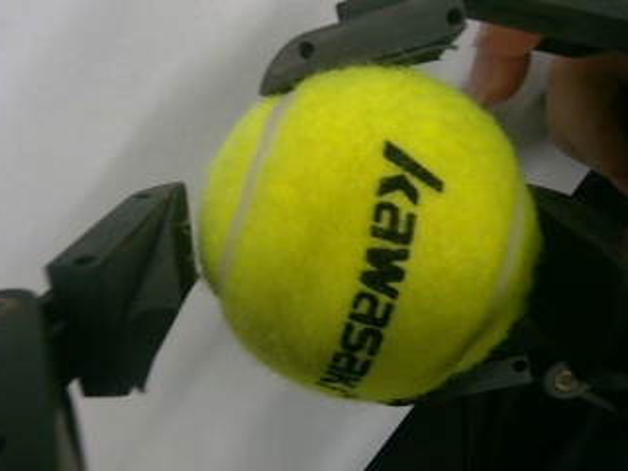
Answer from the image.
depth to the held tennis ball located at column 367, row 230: 72 mm
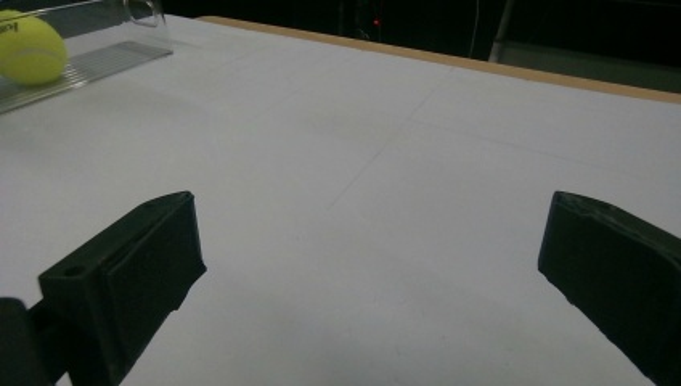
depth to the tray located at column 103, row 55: 377 mm
